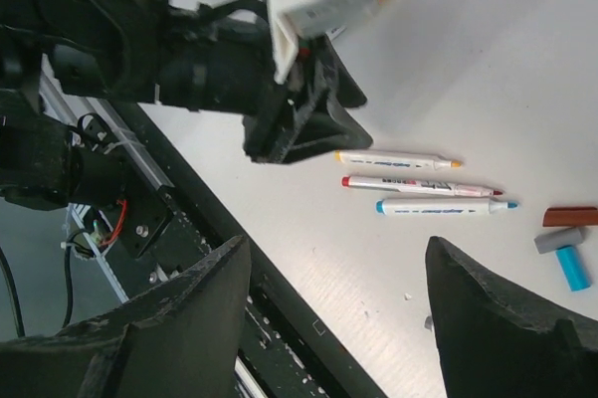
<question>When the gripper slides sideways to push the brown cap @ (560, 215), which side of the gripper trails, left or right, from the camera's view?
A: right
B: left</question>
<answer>B</answer>
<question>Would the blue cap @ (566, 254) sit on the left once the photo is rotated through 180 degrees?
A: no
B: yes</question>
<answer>B</answer>
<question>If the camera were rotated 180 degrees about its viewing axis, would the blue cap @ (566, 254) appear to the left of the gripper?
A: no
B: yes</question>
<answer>B</answer>
